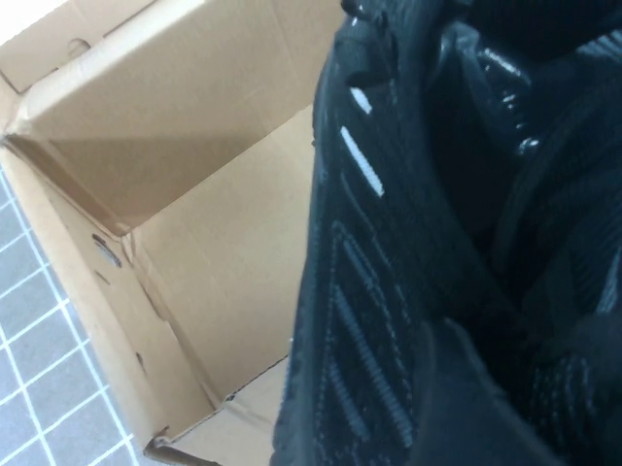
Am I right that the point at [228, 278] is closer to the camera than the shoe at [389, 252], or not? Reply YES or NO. NO
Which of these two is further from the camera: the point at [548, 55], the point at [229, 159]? The point at [229, 159] is further away.
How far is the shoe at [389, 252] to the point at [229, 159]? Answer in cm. Somewhere around 32.8 centimeters.
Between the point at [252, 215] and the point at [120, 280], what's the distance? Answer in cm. Looks like 10.1 centimeters.
